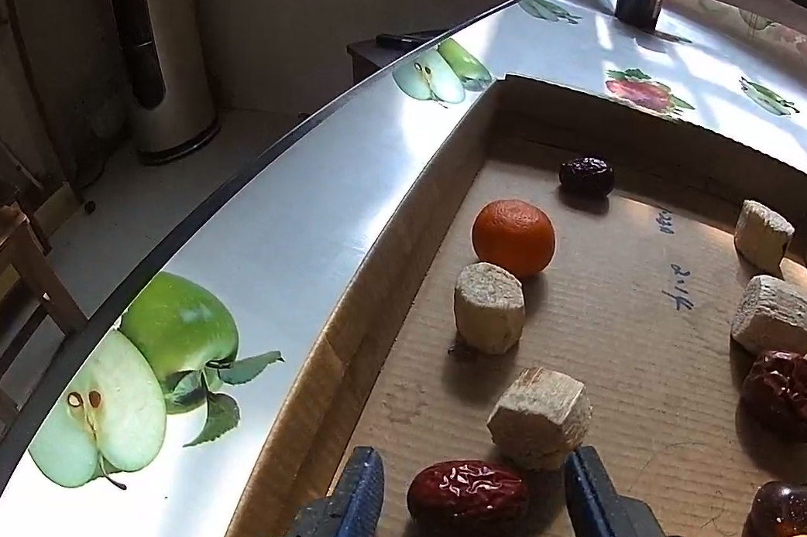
Keeping the dark fruit at <784, 508> where it is, which way must the tan chunk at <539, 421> be moved to reach it, right or left?
Right
To bring the wrinkled red date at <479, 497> to the dark fruit at <784, 508>, is the motion to the right or to the left in the image?
Right
With the tan chunk as the fixed target, is the dark fruit at <784, 508> moved down or up in the image?
Up
